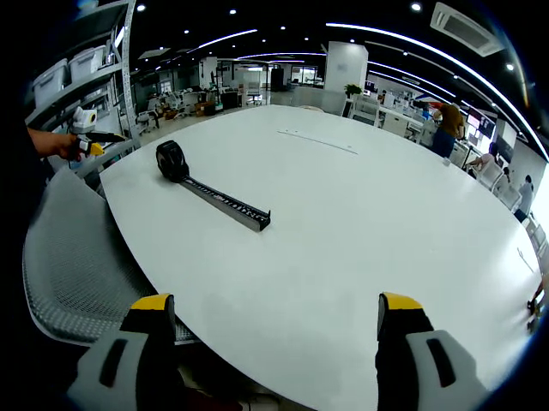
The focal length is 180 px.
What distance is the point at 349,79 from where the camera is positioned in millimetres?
4011

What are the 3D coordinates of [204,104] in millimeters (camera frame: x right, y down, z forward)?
(-1839, -2726, 3736)

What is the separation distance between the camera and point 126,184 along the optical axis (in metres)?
0.353

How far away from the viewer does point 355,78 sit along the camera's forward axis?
389.9 cm

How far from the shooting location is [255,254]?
23.1cm

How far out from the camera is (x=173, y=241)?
236mm

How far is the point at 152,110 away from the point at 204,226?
16.390 ft

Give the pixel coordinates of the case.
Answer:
(173, 159)

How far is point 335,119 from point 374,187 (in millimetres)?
691

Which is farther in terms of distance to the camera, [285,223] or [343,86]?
[343,86]

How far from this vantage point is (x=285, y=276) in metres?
0.210

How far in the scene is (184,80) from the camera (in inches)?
162.99

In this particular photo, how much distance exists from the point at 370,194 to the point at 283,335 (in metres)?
0.313

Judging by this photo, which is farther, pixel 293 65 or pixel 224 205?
pixel 293 65

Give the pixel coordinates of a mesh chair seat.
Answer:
[73, 256]

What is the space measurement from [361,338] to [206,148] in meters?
0.565

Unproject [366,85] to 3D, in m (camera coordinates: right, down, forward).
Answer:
(2.906, -4.118, 4.296)

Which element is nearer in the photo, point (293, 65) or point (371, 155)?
point (371, 155)

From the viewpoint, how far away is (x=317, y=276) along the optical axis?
8.23 inches
